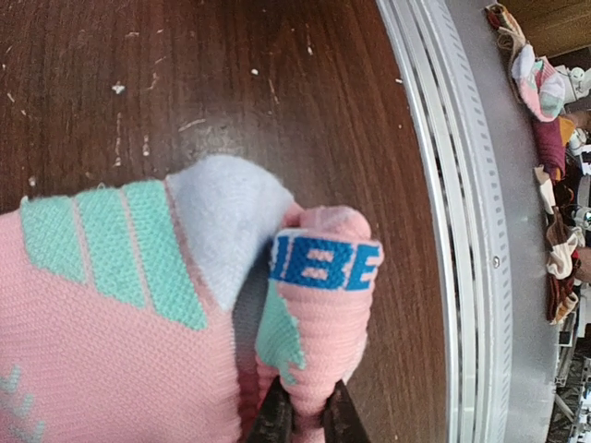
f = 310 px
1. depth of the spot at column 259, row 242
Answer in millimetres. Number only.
85
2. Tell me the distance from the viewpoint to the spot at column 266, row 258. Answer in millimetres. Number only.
89
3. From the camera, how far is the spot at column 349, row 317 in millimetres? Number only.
79
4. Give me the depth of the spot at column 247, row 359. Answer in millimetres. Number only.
89
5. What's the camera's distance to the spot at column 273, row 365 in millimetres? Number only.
82
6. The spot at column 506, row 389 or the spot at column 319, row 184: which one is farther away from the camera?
spot at column 506, row 389
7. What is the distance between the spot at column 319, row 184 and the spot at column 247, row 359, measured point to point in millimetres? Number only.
71
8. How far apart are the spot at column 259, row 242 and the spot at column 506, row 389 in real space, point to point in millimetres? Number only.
321
